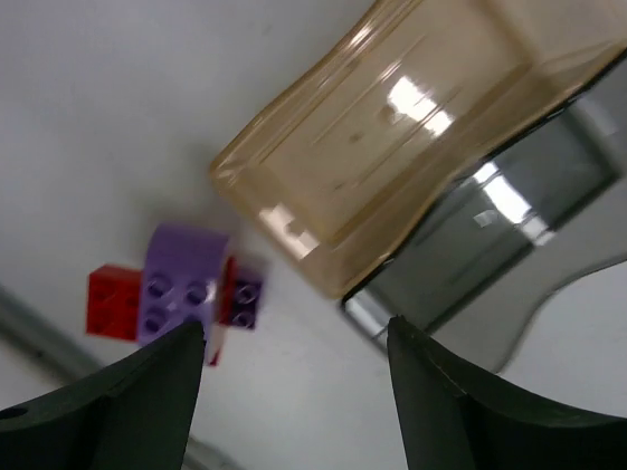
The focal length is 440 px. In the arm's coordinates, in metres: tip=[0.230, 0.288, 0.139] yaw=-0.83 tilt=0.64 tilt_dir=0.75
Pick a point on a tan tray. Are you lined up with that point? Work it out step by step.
Tan tray: pixel (336, 170)
Where the gripper would land if lowered vertically: (303, 259)
Gap right in the picture ≈ 0.019 m
Gap up in the picture ≈ 0.050 m
Picture right, in the arm's axes = (cos(yaw), sin(yaw)) = (cos(-0.83), sin(-0.83)) = (0.675, -0.738)
Picture up, in the arm's axes = (-sin(yaw), cos(yaw)) = (0.738, 0.675)
Move = gap right · picture right + gap up · picture up = 0.019 · (0.675, -0.738) + 0.050 · (0.738, 0.675) = (0.050, 0.020) m
Target = tip + move = (0.230, 0.288) + (0.050, 0.020) = (0.280, 0.308) m
Distance to move = √(0.050² + 0.020²) = 0.054 m
Lined up (within 0.02 m)? 0.054 ≥ 0.02, so no
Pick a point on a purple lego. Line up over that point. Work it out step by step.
Purple lego: pixel (180, 290)
Where the gripper would land if lowered vertically: (303, 259)
Gap right in the picture ≈ -0.049 m
Gap up in the picture ≈ 0.004 m
Picture right, in the arm's axes = (cos(yaw), sin(yaw)) = (cos(-0.83), sin(-0.83)) = (0.675, -0.738)
Picture up, in the arm's axes = (-sin(yaw), cos(yaw)) = (0.738, 0.675)
Move = gap right · picture right + gap up · picture up = -0.049 · (0.675, -0.738) + 0.004 · (0.738, 0.675) = (-0.030, 0.039) m
Target = tip + move = (0.230, 0.288) + (-0.030, 0.039) = (0.200, 0.327) m
Distance to move = √((-0.030)² + 0.039²) = 0.049 m
Already lined up (within 0.02 m)? 0.049 ≥ 0.02, so no
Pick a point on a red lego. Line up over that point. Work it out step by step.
Red lego: pixel (113, 285)
Where the gripper would land if lowered vertically: (303, 259)
Gap right in the picture ≈ -0.087 m
Gap up in the picture ≈ 0.001 m
Picture right, in the arm's axes = (cos(yaw), sin(yaw)) = (cos(-0.83), sin(-0.83)) = (0.675, -0.738)
Picture up, in the arm's axes = (-sin(yaw), cos(yaw)) = (0.738, 0.675)
Move = gap right · picture right + gap up · picture up = -0.087 · (0.675, -0.738) + 0.001 · (0.738, 0.675) = (-0.058, 0.065) m
Target = tip + move = (0.230, 0.288) + (-0.058, 0.065) = (0.172, 0.353) m
Distance to move = √((-0.058)² + 0.065²) = 0.087 m
Already lined up (within 0.02 m)? 0.087 ≥ 0.02, so no
